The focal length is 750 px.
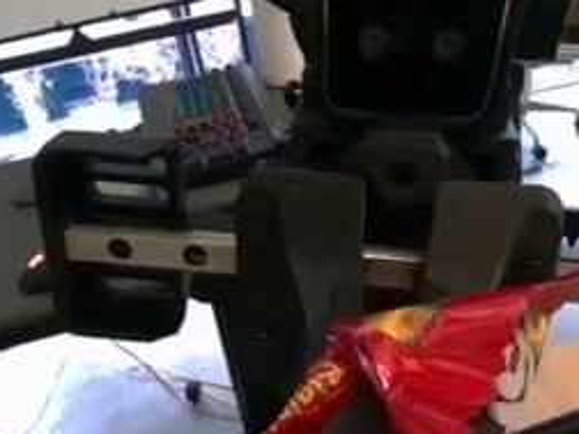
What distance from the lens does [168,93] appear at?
1276mm

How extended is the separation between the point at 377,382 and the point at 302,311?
2.98 inches

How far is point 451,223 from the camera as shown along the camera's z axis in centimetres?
16.9

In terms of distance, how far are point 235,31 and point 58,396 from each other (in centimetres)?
159.9

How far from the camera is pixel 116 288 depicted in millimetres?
217

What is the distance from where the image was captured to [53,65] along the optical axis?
9.986 feet

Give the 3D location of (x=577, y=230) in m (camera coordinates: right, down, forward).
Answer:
(0.076, 0.004, 0.193)

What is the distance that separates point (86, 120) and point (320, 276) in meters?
3.15

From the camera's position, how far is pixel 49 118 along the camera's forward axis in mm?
3152

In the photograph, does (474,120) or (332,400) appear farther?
(474,120)

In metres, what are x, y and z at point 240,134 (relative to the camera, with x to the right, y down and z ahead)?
(-0.063, -0.108, 1.012)

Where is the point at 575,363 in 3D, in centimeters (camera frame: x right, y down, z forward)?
(29.2, 15.0, 73.4)

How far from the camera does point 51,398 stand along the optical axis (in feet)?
7.74

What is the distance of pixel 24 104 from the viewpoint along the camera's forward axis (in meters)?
3.12

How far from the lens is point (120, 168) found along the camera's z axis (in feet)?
0.66

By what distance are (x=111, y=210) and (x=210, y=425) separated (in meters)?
1.96

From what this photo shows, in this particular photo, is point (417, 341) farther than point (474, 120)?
No

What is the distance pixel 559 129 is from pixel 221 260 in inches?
138.12

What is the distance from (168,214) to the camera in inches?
8.10
